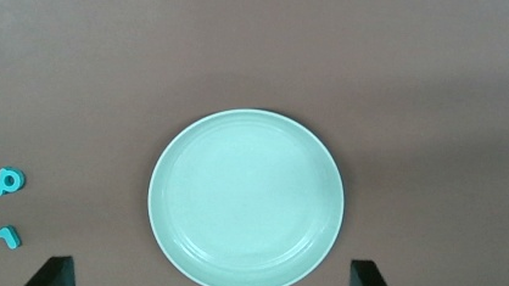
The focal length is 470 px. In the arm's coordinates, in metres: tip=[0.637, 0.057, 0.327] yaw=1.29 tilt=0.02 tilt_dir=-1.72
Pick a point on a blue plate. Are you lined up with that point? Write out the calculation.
Blue plate: pixel (246, 201)
Where the gripper would land: (240, 120)
Gap right in the image ≈ 0.004 m
Gap up in the image ≈ -0.088 m
Image right, in the arm's axes = (cos(yaw), sin(yaw)) = (cos(1.29), sin(1.29)) = (0.277, 0.961)
Image up, in the arm's axes = (-sin(yaw), cos(yaw)) = (-0.961, 0.277)
Move = gap right · image right + gap up · image up = 0.004 · (0.277, 0.961) + (-0.088) · (-0.961, 0.277) = (0.086, -0.021) m
Goal = tip + move = (0.637, 0.057) + (0.086, -0.021) = (0.723, 0.036) m
Length of the move = √(0.086² + (-0.021)²) = 0.089 m
Lined up (within 0.02 m)? 0.089 ≥ 0.02, so no
